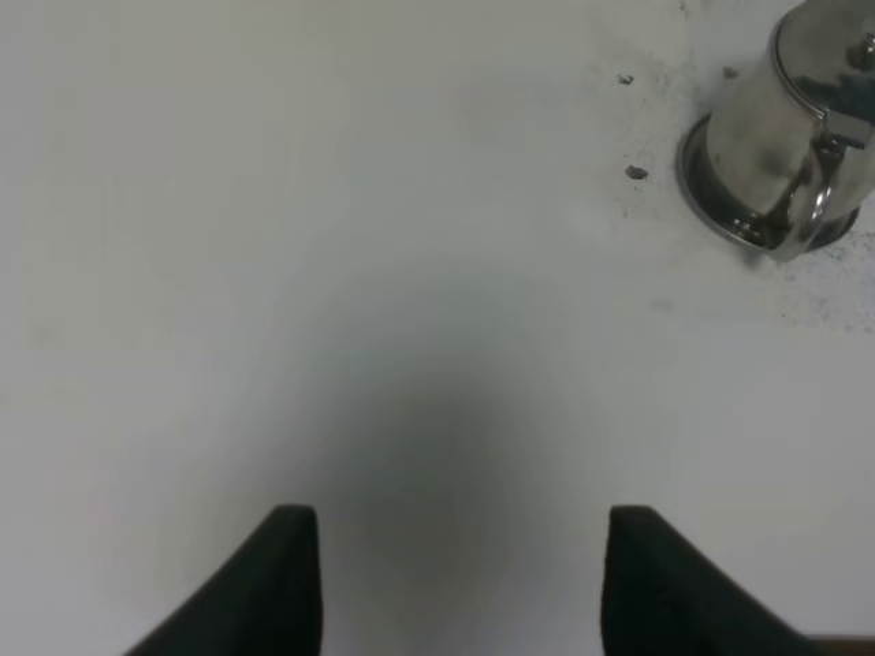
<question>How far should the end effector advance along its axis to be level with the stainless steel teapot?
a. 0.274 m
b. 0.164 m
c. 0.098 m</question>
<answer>a</answer>
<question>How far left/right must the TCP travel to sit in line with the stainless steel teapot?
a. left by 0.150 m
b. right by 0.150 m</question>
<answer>b</answer>
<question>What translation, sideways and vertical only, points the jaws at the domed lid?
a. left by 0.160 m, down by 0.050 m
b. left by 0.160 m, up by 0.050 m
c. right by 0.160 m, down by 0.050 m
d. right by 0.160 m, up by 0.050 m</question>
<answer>d</answer>
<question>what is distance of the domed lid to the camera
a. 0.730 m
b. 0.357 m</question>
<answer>b</answer>
